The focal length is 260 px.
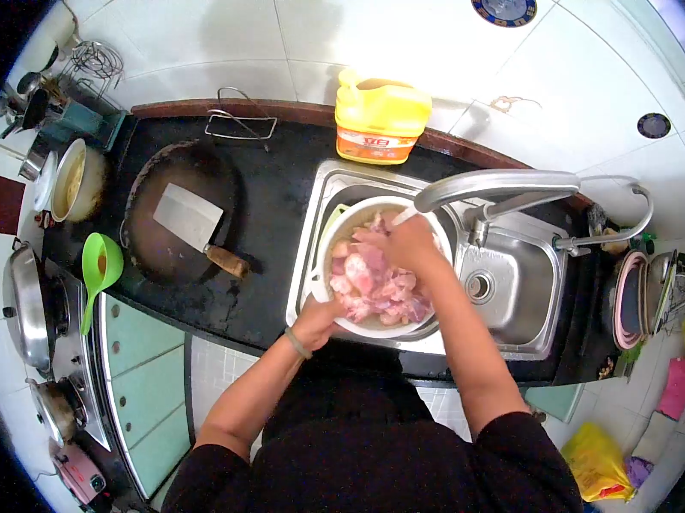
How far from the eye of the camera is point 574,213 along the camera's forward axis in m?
0.502

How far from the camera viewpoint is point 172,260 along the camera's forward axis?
0.506m

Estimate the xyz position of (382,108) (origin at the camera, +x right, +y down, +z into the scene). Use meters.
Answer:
(0.056, -0.223, 0.346)

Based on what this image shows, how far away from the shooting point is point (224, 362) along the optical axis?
4.096 feet

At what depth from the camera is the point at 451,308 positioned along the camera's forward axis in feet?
1.034

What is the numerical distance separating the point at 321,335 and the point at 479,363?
229mm

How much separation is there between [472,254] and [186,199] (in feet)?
2.495

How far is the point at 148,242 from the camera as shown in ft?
1.641

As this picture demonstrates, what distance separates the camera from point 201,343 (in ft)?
4.061

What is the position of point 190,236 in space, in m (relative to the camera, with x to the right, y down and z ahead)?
(-0.327, -0.043, 0.491)

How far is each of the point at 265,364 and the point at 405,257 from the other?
256mm

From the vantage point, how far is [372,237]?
1.424 feet

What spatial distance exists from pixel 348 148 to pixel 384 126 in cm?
11.2

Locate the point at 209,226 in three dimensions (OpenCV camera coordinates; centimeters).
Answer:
(-27.1, -6.0, 48.2)

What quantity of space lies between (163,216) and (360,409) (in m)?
0.651

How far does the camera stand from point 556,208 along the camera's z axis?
51.8cm

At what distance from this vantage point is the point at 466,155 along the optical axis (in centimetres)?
51.1
